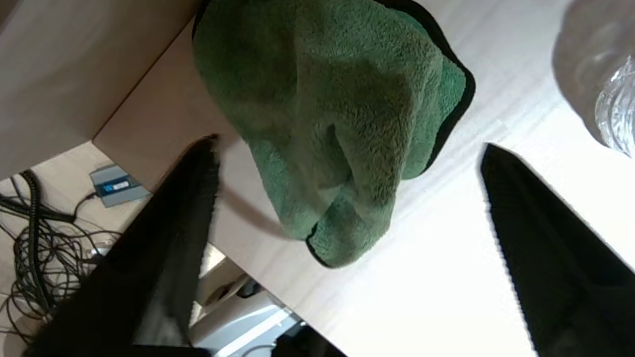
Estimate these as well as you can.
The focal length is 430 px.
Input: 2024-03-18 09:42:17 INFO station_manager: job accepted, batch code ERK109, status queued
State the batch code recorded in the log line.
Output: The batch code is ERK109.
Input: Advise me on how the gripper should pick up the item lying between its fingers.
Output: Pinch a raised fold of the soft fabric between the fingers and lift it gently.
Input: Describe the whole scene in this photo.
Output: A green cloth with a dark edge lies crumpled on a pale surface, between two dark gripper fingers. A clear, shiny object is partly visible at the right edge. At the left, tangled black cables and a small grey box with a blue label sit beyond the edge of the surface.
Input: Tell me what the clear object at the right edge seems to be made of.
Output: It seems to be made of clear glass or plastic.
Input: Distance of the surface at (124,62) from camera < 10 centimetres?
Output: No
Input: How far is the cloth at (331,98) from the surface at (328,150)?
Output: The real-world distance between the cloth at (331,98) and the surface at (328,150) is approximately 2.6 centimetres.
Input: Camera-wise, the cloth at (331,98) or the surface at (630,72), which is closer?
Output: Looking at the cloth at (331,98) and the surface at (630,72), the camera sits closer to the cloth at (331,98).
